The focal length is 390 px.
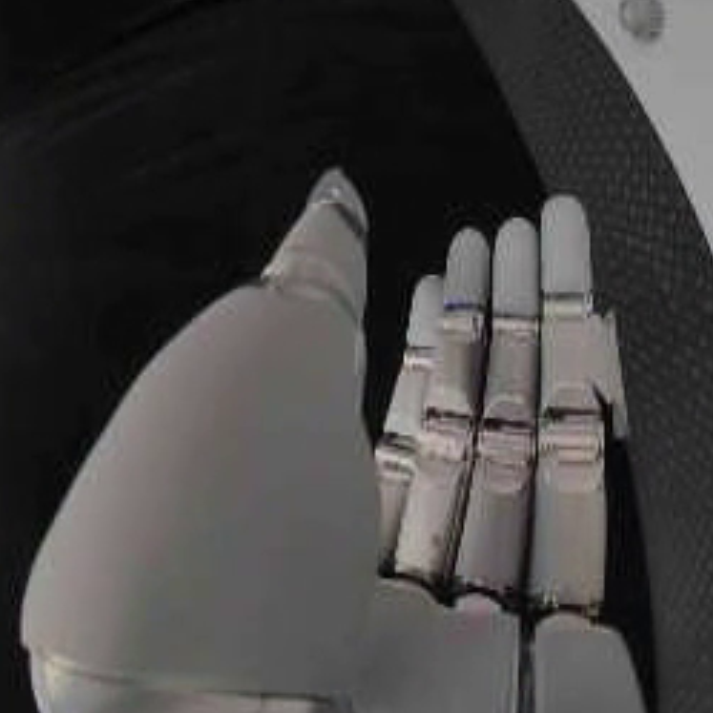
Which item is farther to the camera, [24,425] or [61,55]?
[61,55]

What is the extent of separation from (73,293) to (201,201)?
378mm

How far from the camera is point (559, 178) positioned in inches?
9.21

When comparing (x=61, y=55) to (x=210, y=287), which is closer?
(x=210, y=287)

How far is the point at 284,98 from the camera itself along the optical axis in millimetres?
879

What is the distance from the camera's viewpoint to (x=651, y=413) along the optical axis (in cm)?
18.9

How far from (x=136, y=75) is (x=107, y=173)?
0.372m

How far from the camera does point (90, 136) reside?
98.4cm

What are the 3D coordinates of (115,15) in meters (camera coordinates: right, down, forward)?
(-0.877, -1.037, 1.077)

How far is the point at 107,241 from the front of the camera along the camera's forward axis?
32.37 inches

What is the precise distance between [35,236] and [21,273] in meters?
0.102

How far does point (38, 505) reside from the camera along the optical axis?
639mm

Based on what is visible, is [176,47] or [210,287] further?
[176,47]

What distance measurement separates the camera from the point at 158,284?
0.759 m

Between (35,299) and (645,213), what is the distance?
1.184m

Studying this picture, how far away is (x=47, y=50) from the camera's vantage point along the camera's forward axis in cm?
107.3

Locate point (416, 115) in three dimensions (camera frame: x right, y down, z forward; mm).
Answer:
(139, -421, 800)

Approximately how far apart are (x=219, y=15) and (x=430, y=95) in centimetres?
80.4

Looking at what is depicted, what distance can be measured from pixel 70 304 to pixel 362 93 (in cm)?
81.6

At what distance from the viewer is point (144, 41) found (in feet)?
3.650

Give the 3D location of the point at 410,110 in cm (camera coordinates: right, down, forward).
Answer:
(12.8, -43.7, 80.7)
